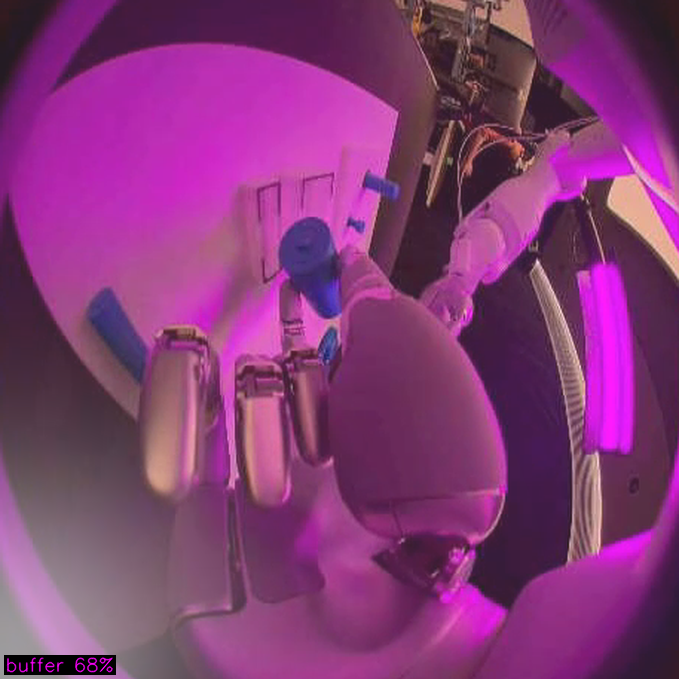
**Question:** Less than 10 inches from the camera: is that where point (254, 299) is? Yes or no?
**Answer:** yes

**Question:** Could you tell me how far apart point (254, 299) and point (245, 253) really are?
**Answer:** around 1.4 inches

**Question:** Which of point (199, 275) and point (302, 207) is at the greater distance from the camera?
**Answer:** point (302, 207)

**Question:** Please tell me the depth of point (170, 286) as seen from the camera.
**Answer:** around 3.2 inches

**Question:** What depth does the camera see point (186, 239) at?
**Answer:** around 3.2 inches

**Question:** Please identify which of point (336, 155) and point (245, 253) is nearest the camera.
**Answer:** point (245, 253)

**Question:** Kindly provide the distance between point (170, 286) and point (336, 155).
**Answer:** around 6.4 inches

